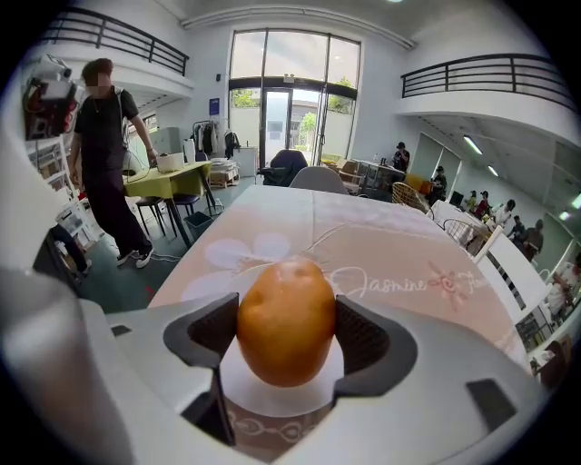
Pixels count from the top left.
<question>Which is farther away in this picture, the food located at (285, 318) or the surface at (406, 274)? Answer in a sentence.</question>
<answer>It's the surface at (406, 274).</answer>
<question>Compute the depth of the surface at (272, 108) in camera coordinates. Roughly is fine. Tell me briefly.</question>
<answer>Around 10 feet.</answer>
<question>please estimate depth for the surface at (331, 138)
Roughly is fine. Tell me briefly.</question>
<answer>About 11 feet from the camera.</answer>
<question>Camera-to-surface at (231, 200) range? Roughly is fine. Tell me briefly.</question>
<answer>Roughly 7 feet from the viewpoint.</answer>
